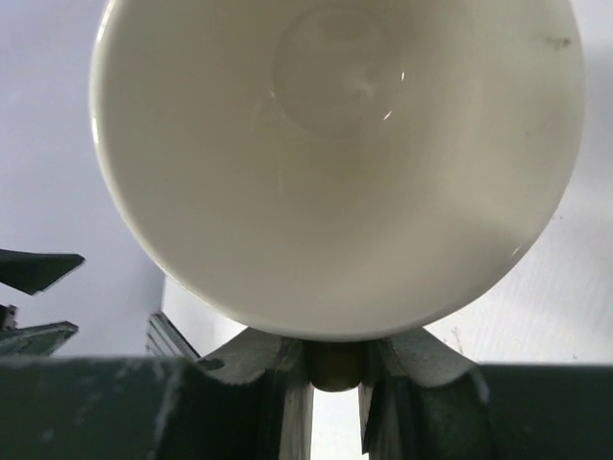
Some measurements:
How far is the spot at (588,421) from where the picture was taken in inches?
Around 1.1 inches.

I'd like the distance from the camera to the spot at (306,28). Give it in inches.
Around 4.0 inches.

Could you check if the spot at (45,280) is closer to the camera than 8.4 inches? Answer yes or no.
No.

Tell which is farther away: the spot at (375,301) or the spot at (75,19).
The spot at (75,19).

